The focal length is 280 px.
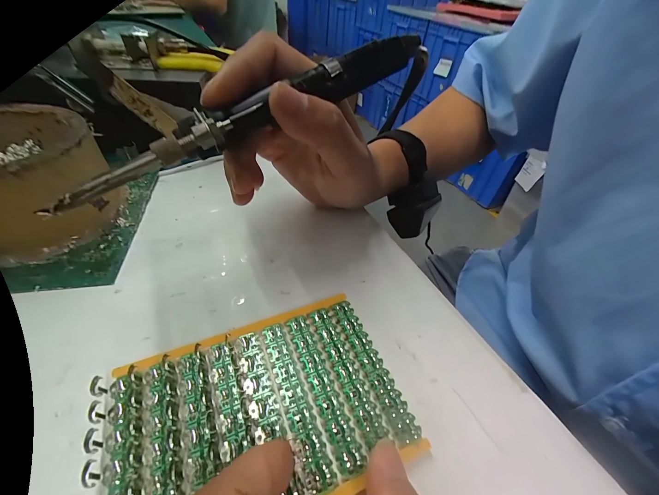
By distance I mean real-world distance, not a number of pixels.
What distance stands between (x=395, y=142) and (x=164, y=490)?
254 millimetres

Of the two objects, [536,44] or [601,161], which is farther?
[536,44]

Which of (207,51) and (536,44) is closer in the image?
(536,44)

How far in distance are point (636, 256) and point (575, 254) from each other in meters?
0.030

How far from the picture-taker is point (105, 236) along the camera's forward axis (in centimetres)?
19.7

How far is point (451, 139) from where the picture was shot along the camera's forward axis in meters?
0.276

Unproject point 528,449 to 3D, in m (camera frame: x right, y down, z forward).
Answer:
(0.088, 0.089, 0.124)

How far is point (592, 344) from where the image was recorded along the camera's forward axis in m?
0.182

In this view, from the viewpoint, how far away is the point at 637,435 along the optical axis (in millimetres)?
164

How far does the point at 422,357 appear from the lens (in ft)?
0.502

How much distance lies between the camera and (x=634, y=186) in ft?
0.526

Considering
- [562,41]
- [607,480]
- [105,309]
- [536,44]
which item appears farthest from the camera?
[536,44]

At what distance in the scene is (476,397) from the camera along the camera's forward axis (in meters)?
0.140

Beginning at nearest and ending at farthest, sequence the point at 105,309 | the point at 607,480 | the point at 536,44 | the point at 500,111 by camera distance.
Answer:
the point at 607,480
the point at 105,309
the point at 536,44
the point at 500,111

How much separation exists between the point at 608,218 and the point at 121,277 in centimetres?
30.3

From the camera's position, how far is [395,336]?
0.159m

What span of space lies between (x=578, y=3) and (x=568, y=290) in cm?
18.4

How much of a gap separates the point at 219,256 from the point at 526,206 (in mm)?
1958

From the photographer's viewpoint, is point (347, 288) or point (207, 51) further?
point (207, 51)

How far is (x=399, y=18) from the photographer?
2017 mm

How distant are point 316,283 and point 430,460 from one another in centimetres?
10.6

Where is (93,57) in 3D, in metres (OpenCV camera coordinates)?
(-0.218, -0.176, 0.261)

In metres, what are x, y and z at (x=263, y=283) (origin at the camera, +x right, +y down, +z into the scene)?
(-0.042, 0.023, 0.179)
